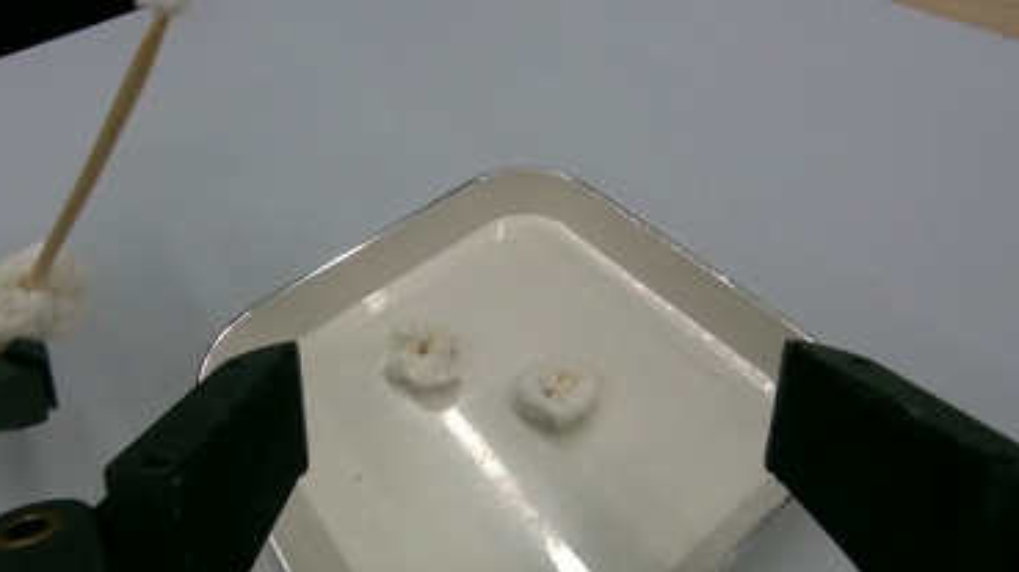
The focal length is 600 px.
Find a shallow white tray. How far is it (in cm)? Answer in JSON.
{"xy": [490, 540], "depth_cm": 16.0}
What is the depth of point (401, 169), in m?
0.268
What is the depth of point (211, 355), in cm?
19.1
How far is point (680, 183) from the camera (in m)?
0.243
